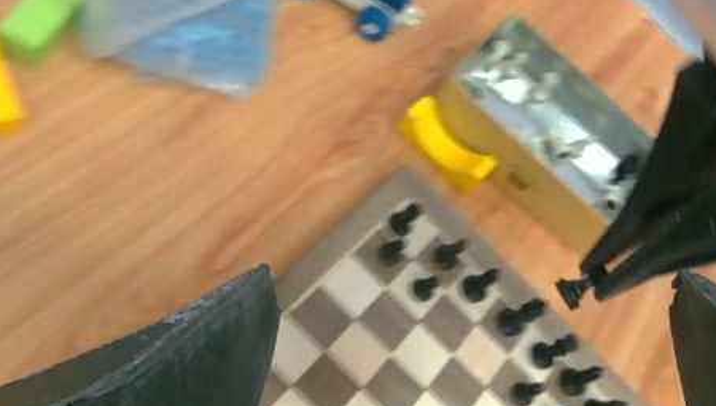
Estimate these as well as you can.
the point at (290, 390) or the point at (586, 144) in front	The point at (290, 390)
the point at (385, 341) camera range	43 centimeters
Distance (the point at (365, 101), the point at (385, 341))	20 centimeters
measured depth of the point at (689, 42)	78 centimeters
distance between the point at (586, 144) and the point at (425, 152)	16 centimeters
